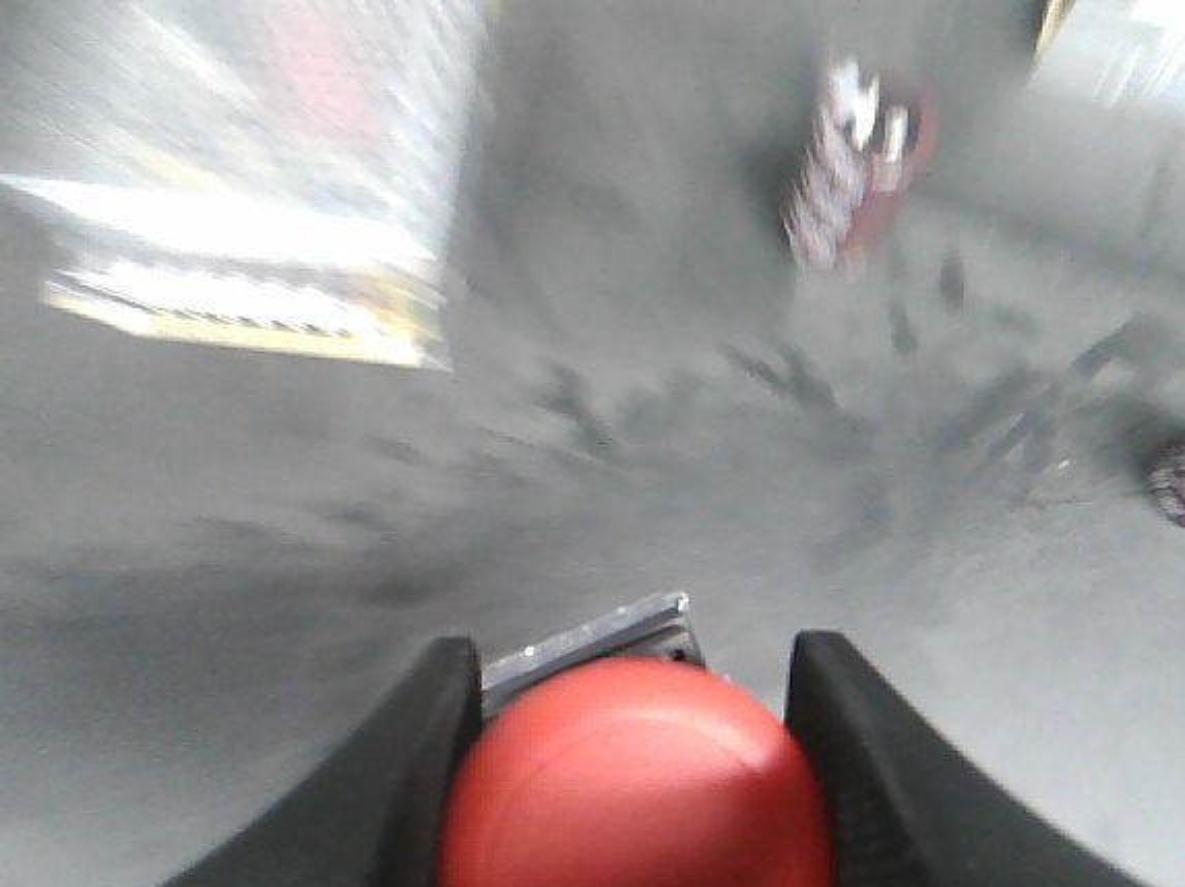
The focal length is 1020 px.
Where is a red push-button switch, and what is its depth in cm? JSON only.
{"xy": [637, 830], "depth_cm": 9.1}
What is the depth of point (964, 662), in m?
0.30
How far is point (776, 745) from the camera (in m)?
0.10
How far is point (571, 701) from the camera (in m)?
0.10
